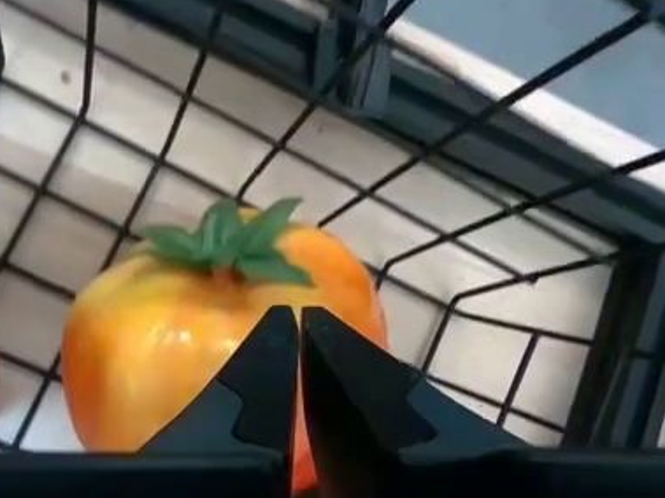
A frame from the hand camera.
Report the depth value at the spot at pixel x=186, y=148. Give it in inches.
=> 7.2 inches.
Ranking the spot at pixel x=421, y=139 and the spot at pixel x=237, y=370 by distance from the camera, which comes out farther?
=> The spot at pixel x=421, y=139.
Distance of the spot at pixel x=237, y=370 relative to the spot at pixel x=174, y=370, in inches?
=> 1.7 inches.
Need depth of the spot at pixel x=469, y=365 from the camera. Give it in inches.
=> 8.4 inches.
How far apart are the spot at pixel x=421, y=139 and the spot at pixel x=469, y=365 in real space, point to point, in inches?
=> 3.2 inches.
